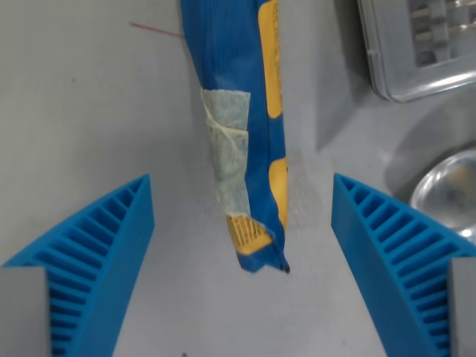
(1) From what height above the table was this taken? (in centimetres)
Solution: 22.1
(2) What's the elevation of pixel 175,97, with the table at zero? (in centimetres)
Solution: 0.0
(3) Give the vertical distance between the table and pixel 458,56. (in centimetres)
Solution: 1.8
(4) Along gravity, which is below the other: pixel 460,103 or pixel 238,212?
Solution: pixel 460,103
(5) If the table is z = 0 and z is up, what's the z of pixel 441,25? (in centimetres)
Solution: 1.6
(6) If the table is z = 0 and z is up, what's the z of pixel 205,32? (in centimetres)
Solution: 3.9
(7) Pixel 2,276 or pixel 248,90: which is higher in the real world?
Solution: pixel 2,276
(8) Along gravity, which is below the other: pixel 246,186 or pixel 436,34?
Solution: pixel 436,34
